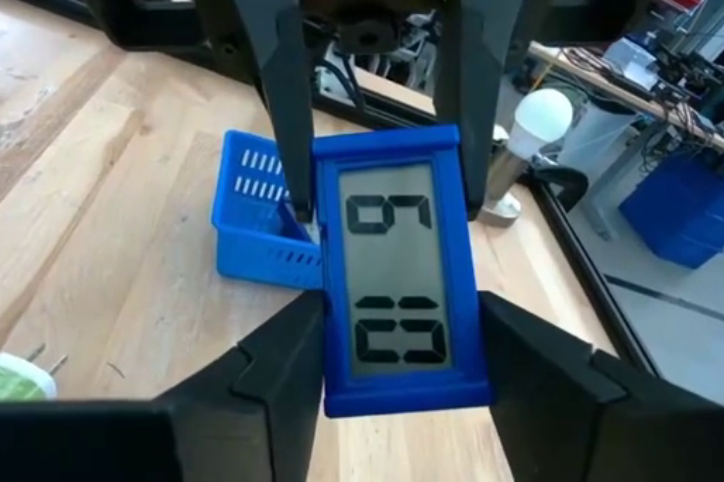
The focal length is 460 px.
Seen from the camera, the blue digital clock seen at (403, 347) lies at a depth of 98 millimeters.
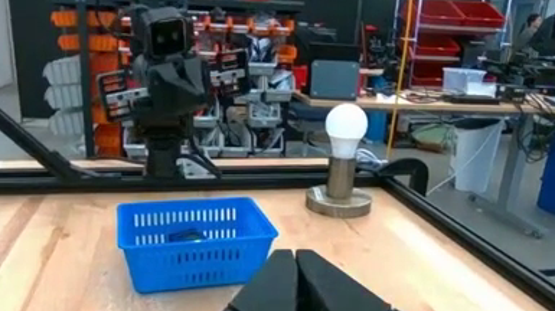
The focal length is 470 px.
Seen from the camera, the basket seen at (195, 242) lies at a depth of 438 millimeters.
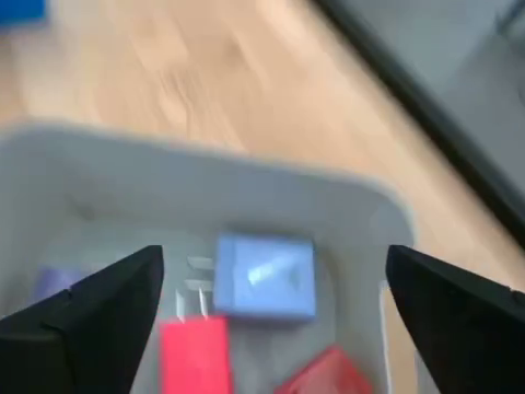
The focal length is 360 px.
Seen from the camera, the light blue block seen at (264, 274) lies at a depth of 196 millimeters.
